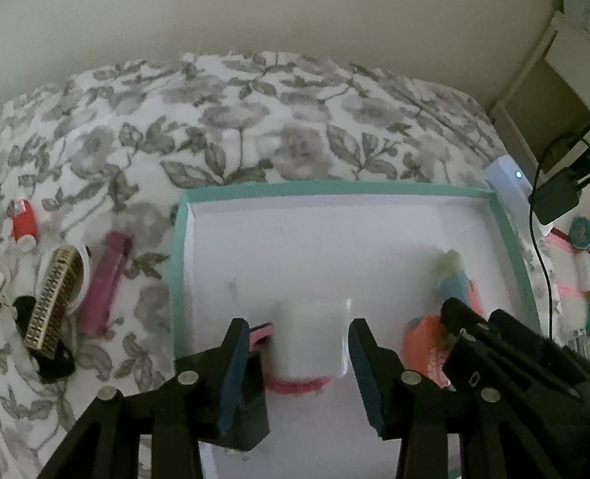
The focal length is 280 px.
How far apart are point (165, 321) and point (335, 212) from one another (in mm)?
152

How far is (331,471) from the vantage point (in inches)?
5.35

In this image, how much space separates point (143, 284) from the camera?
178 mm

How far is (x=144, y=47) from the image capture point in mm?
313

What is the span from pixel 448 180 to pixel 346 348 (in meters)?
0.226

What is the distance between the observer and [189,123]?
9.82 inches

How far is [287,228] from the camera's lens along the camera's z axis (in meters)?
0.209

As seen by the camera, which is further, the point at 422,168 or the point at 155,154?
the point at 422,168

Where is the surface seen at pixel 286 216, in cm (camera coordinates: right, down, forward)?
(-0.6, -1.8, 21.3)

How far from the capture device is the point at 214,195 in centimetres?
18.8

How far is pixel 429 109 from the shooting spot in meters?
0.327

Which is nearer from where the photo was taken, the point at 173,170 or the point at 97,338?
the point at 97,338

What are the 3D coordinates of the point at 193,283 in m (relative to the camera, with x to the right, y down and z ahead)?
(-0.070, 0.030, 0.181)

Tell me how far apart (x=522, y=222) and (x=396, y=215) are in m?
0.196

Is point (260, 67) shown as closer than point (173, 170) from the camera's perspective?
No

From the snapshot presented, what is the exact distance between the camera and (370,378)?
3.15 inches

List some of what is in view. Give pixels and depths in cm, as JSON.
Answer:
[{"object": "white cup", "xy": [313, 336], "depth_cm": 13.2}]

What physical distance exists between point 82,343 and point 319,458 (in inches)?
7.35
